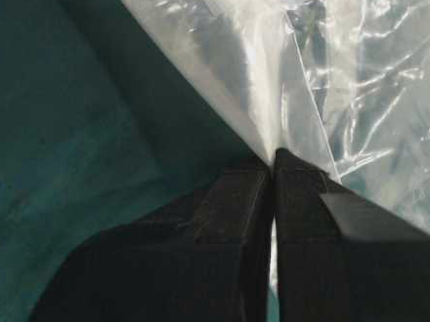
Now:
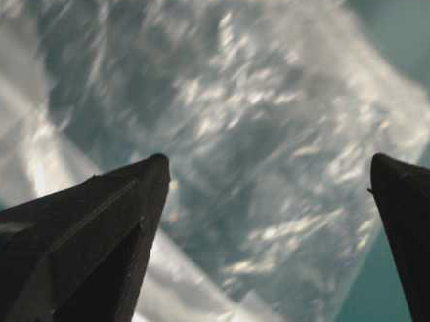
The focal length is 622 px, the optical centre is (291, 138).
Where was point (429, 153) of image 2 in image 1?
out of view
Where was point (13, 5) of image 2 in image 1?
out of view
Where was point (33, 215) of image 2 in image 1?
on the gripper
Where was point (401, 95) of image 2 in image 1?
out of view
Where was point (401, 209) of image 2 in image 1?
on the gripper
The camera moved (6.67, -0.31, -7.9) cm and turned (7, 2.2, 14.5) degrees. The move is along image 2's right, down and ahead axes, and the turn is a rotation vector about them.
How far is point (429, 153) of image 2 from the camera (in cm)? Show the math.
Match in image 1: out of view, so can't triangulate
Depth: about 37.9 cm
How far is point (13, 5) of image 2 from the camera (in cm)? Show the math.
Match in image 1: out of view, so can't triangulate
Depth: about 24.0 cm
